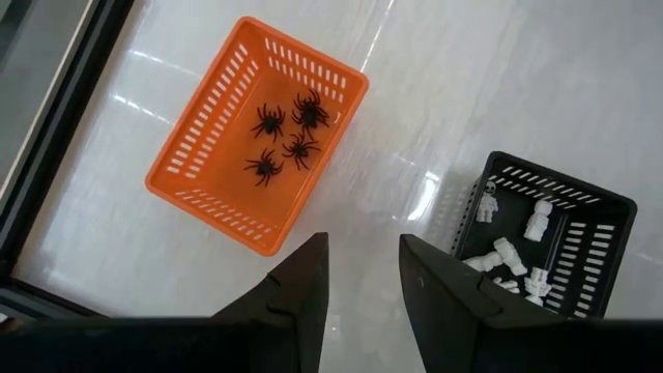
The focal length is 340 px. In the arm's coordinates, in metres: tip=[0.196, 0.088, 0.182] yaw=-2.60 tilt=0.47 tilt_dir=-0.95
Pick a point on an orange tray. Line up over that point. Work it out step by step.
Orange tray: pixel (265, 68)
Going straight down, the gripper lands at: (356, 237)
Error right in the picture ≈ -0.080 m
Error up in the picture ≈ 0.151 m
Picture right, in the arm's axes = (cos(yaw), sin(yaw)) = (cos(-2.60), sin(-2.60)) = (-0.857, -0.516)
Picture up, in the arm's axes = (-sin(yaw), cos(yaw)) = (0.516, -0.857)
Move = error right * picture right + error up * picture up = -0.080 * (-0.857, -0.516) + 0.151 * (0.516, -0.857) = (0.146, -0.088) m
New position = tip + move = (0.196, 0.088) + (0.146, -0.088) = (0.342, 0.000) m
Length of the move = sqrt(0.146^2 + (-0.088)^2) = 0.170 m
Lined up before moving (within 0.02 m)? 0.170 >= 0.02, so no
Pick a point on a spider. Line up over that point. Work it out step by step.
Spider: pixel (297, 149)
Going straight down, the gripper lands at: (356, 237)
Error right in the picture ≈ -0.051 m
Error up in the picture ≈ 0.077 m
Picture right, in the arm's axes = (cos(yaw), sin(yaw)) = (cos(-2.60), sin(-2.60)) = (-0.857, -0.516)
Picture up, in the arm's axes = (-sin(yaw), cos(yaw)) = (0.516, -0.857)
Move = error right * picture right + error up * picture up = -0.051 * (-0.857, -0.516) + 0.077 * (0.516, -0.857) = (0.083, -0.040) m
New position = tip + move = (0.196, 0.088) + (0.083, -0.040) = (0.279, 0.048) m
Length of the move = sqrt(0.083^2 + (-0.040)^2) = 0.092 m
Lined up before moving (within 0.02 m)? 0.092 >= 0.02, so no
